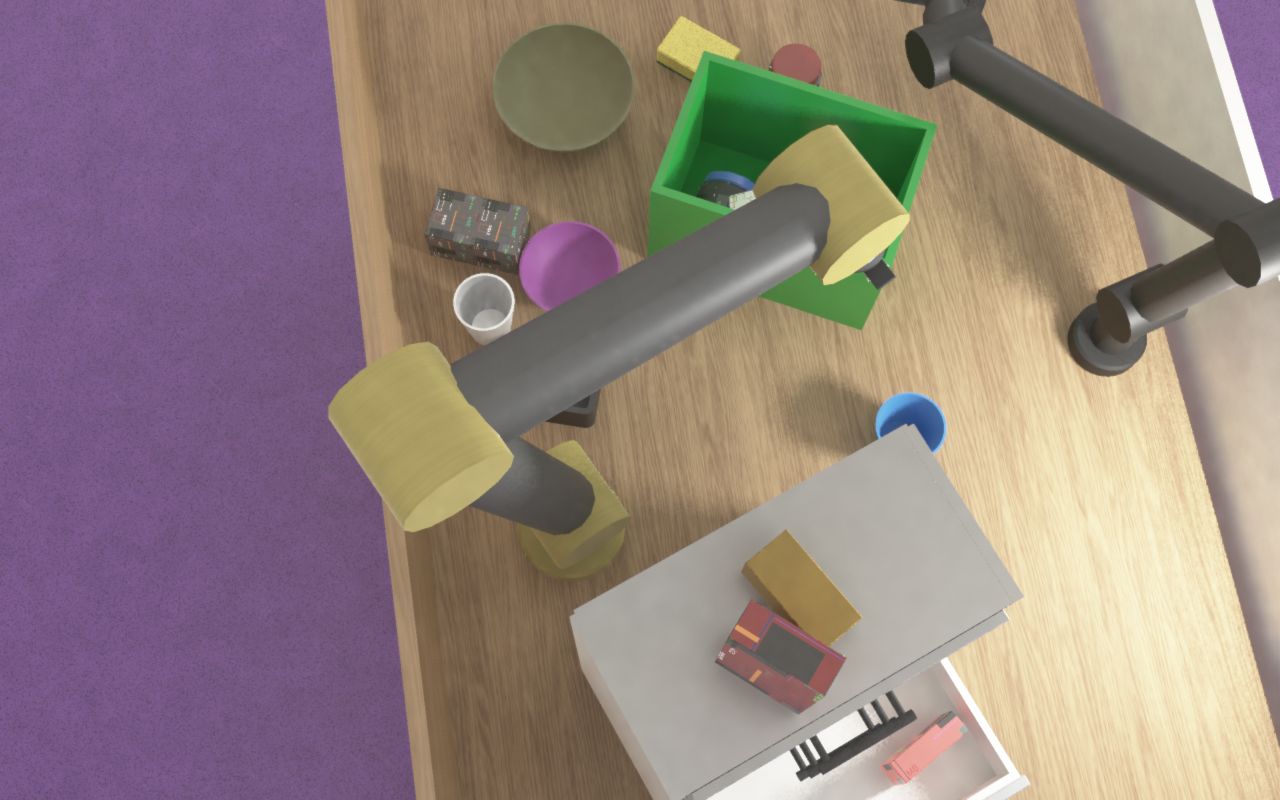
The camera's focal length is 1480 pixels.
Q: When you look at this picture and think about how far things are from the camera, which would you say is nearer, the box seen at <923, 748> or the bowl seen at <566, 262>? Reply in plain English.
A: The box.
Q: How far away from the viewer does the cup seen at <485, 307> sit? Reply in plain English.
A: About 1.94 m from the camera.
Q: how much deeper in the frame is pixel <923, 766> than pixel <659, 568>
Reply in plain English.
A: Roughly 0.23 m.
